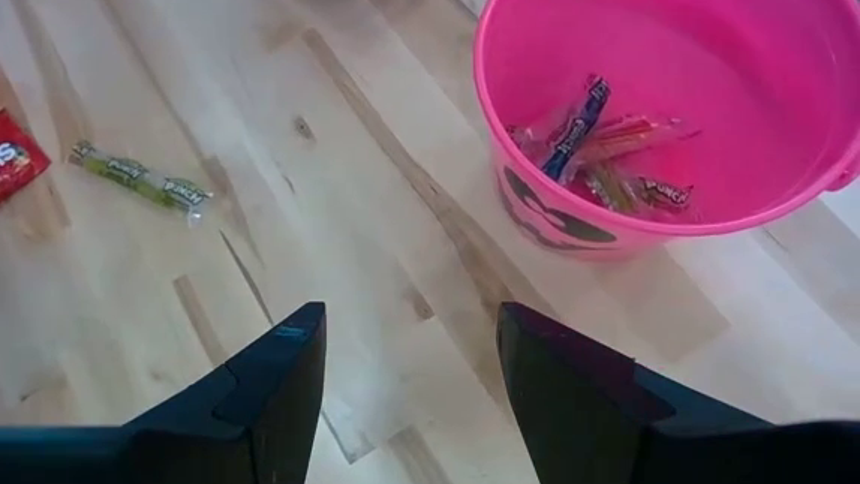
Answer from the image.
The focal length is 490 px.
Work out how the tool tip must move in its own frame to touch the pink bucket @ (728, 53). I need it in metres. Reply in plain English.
Move the gripper 0.159 metres right, 0.061 metres up and 0.155 metres forward.

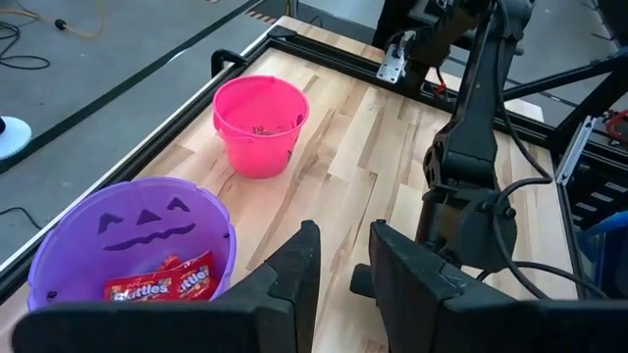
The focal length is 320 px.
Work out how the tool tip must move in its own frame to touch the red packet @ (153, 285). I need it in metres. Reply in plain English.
Move the gripper 0.205 metres left, 0.192 metres down and 0.213 metres forward.

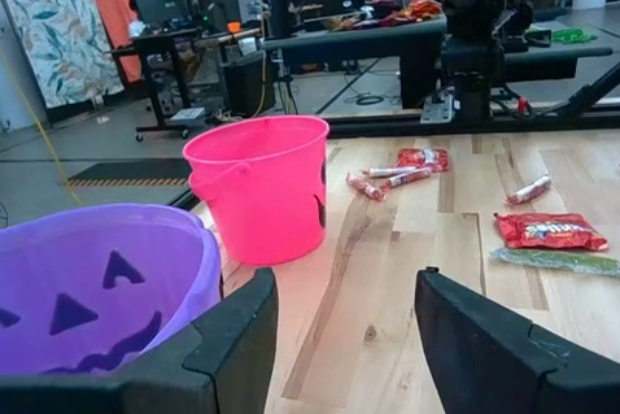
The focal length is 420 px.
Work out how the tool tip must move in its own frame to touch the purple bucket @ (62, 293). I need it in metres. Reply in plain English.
Move the gripper 0.162 metres left, 0.078 metres down and 0.127 metres forward.

